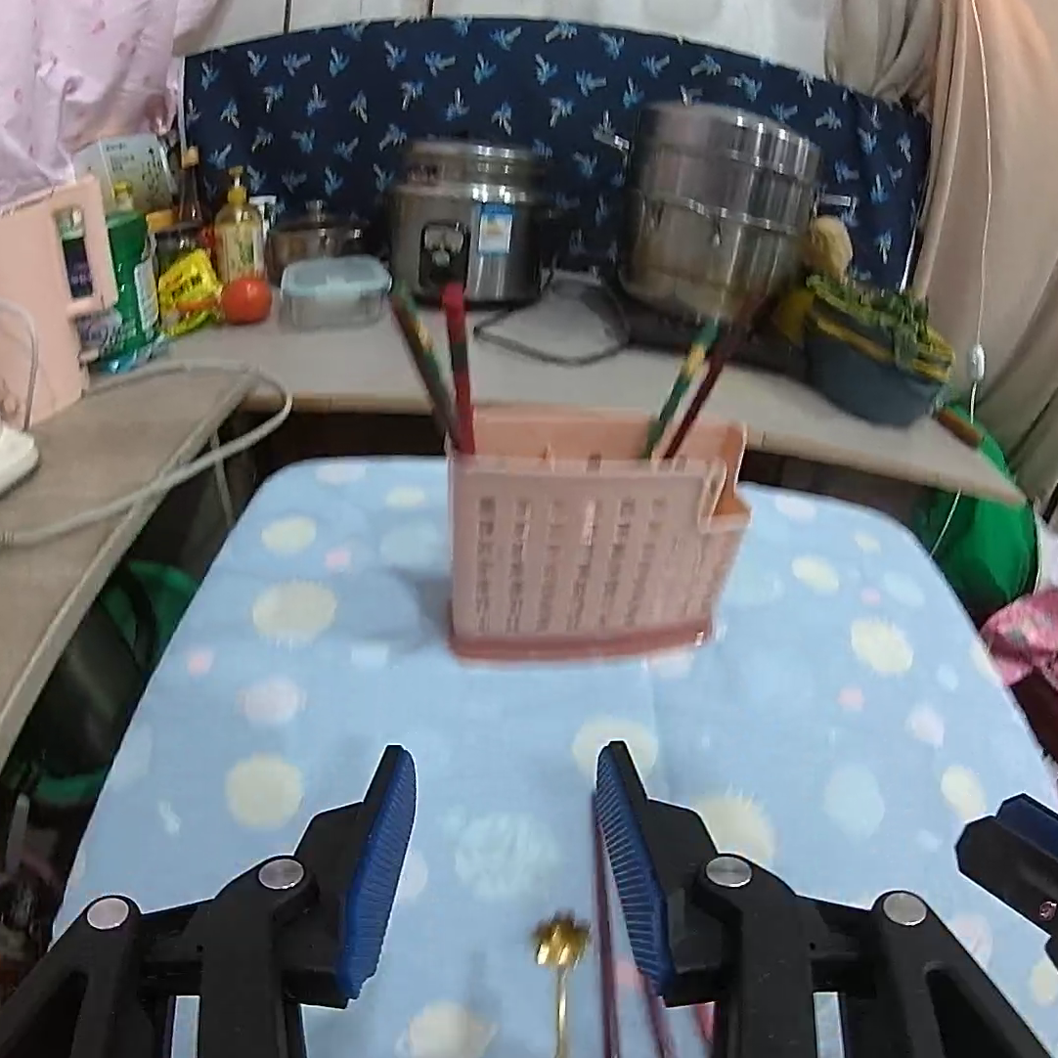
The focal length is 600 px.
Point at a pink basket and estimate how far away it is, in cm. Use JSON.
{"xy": [586, 547], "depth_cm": 33.6}
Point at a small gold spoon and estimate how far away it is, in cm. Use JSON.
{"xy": [563, 935], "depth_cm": 25.4}
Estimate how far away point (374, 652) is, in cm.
39.0
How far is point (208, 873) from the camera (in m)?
0.266
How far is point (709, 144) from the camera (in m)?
0.563
